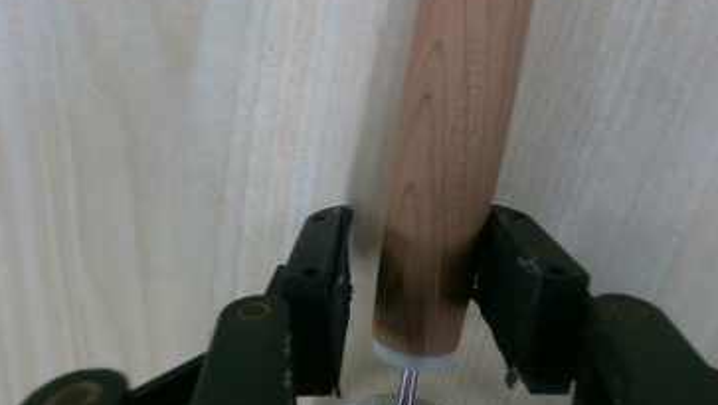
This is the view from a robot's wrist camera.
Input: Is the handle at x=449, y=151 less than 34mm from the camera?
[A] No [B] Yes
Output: A
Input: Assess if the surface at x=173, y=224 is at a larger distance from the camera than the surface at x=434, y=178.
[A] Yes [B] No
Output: A
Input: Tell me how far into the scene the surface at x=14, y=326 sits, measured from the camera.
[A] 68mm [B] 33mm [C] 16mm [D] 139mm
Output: D
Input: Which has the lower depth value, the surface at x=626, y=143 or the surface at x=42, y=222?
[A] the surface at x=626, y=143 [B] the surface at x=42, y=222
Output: A
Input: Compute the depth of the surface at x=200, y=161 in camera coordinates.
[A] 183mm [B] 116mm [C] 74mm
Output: B
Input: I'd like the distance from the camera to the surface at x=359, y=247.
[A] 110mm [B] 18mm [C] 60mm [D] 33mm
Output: A
